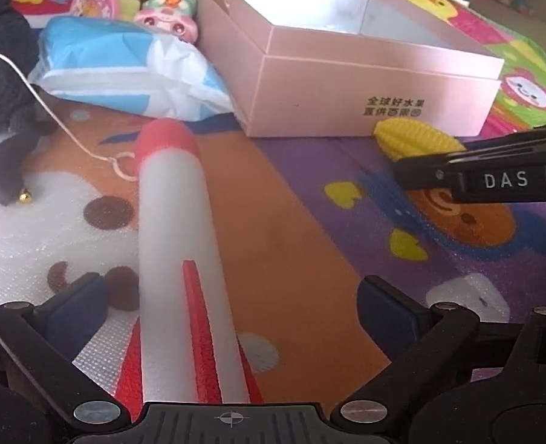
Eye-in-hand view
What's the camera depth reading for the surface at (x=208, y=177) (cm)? 22.3 centimeters
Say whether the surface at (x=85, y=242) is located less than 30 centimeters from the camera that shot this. Yes
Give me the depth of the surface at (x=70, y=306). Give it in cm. 11.0 centimeters
